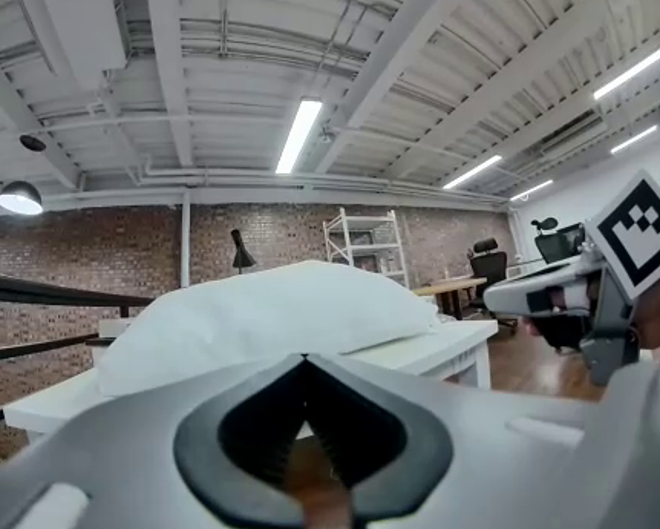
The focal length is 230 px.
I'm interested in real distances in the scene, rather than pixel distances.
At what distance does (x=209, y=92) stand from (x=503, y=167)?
17.679ft

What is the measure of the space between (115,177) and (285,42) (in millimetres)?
3215

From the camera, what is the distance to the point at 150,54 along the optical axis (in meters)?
1.161

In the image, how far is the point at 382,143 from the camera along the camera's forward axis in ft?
10.800

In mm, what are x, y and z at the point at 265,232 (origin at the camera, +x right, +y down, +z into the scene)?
(-957, -478, 3345)

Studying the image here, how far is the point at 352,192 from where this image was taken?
4.095m

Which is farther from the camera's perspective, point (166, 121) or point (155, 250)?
point (155, 250)

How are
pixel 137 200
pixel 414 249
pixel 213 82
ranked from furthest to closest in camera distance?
1. pixel 414 249
2. pixel 137 200
3. pixel 213 82

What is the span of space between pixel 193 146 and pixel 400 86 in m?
2.737

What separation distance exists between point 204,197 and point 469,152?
15.529 feet

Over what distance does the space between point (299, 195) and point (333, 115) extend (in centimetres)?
143.8

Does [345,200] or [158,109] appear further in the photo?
[345,200]

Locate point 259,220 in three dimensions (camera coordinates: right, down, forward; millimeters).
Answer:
(-1059, -669, 3343)

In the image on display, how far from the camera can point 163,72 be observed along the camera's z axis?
3.965 feet

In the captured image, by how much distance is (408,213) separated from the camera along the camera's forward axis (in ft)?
14.774

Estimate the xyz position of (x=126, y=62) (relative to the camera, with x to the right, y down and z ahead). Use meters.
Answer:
(-1.495, -1.512, 0.951)

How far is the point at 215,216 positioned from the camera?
3.074 m

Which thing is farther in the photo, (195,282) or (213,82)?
(195,282)

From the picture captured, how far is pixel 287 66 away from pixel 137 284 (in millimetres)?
3207

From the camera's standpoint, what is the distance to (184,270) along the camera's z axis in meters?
2.672

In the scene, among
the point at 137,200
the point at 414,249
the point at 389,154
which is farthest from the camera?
the point at 414,249

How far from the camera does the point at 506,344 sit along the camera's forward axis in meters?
2.238

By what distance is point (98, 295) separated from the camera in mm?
885
